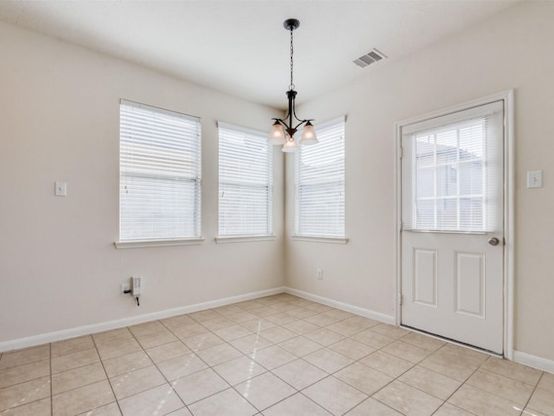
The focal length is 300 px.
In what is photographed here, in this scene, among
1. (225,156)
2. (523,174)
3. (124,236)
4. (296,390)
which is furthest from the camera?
(225,156)

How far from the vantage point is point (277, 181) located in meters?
4.56

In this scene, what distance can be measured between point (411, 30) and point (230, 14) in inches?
63.6

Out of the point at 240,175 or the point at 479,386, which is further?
the point at 240,175

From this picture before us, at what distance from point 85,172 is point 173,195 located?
93cm

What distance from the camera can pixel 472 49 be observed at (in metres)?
2.74

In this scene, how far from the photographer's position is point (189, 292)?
364 centimetres

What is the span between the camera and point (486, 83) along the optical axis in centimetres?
266

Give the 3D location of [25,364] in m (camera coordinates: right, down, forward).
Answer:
(-1.95, 1.22, 2.30)

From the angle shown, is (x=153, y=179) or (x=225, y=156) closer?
(x=153, y=179)

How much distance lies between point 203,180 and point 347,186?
178 cm

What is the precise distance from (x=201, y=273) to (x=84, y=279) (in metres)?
1.26

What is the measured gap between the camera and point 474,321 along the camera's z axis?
8.85 feet

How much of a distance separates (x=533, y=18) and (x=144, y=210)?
3.86 metres

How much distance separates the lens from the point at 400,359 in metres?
2.49

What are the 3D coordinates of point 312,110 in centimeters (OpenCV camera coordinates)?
(48, -135, 425)

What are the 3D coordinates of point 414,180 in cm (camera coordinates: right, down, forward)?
(139, -28, 314)

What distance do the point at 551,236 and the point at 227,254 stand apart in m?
3.19

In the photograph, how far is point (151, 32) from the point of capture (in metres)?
2.73

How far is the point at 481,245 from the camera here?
2.67 metres

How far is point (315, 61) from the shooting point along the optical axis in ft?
10.7

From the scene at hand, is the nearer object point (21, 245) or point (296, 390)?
point (296, 390)

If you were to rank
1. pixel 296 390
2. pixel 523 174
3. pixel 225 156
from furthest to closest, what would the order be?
pixel 225 156 → pixel 523 174 → pixel 296 390
